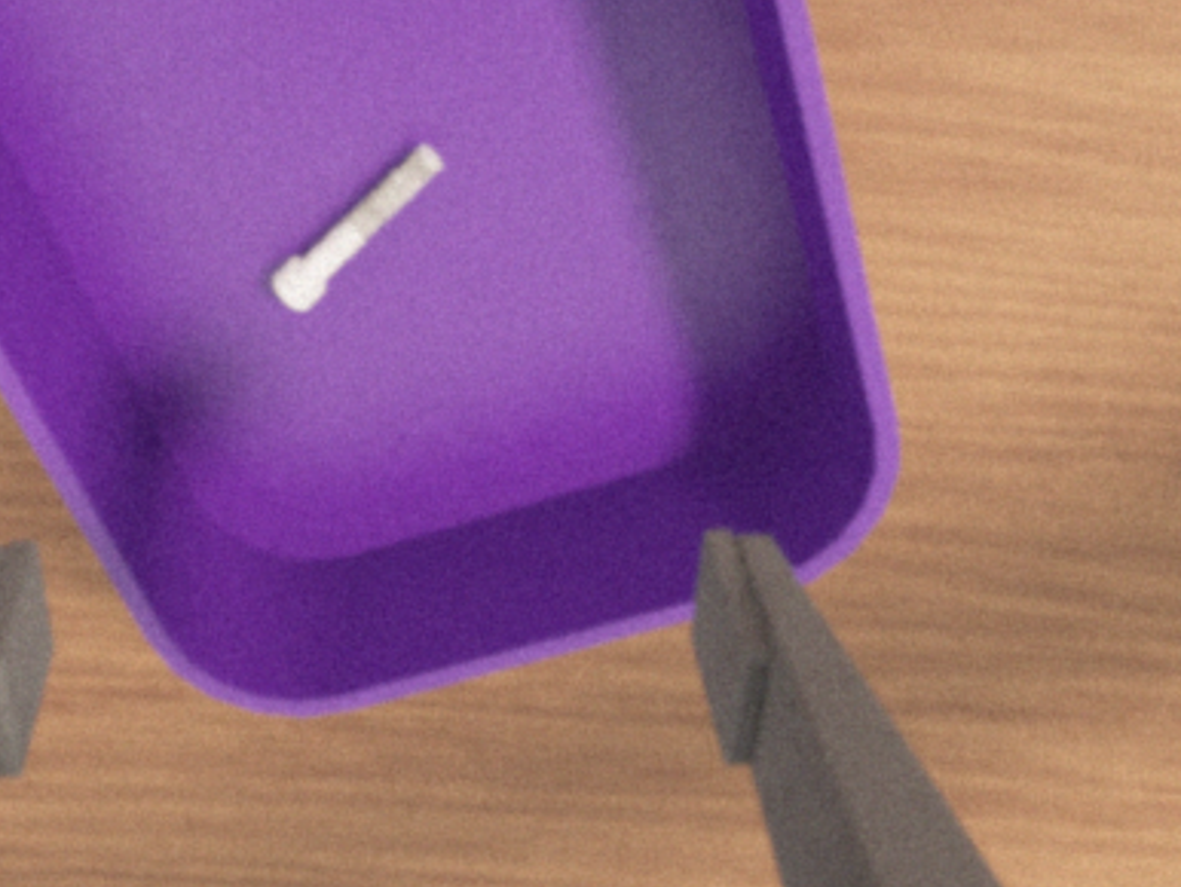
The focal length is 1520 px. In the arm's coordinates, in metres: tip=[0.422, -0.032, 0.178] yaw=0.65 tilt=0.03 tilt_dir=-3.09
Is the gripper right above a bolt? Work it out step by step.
Bolt: pixel (353, 230)
Going straight down, the gripper lands at: (387, 192)
Gap right in the image ≈ -0.005 m
Gap up in the image ≈ -0.005 m
Image right, in the arm's axes = (cos(yaw), sin(yaw)) = (cos(0.65), sin(0.65)) = (0.796, 0.605)
Image up, in the arm's axes = (-sin(yaw), cos(yaw)) = (-0.605, 0.796)
Move = gap right × image right + gap up × image up = -0.005 × (0.796, 0.605) + (-0.005) × (-0.605, 0.796) = (-0.001, -0.007) m
New position = tip + move = (0.422, -0.032) + (-0.001, -0.007) = (0.421, -0.039) m
Length of the move = √((-0.001)² + (-0.007)²) = 0.007 m
Lined up (within 0.02 m)? 0.007 < 0.02, so yes
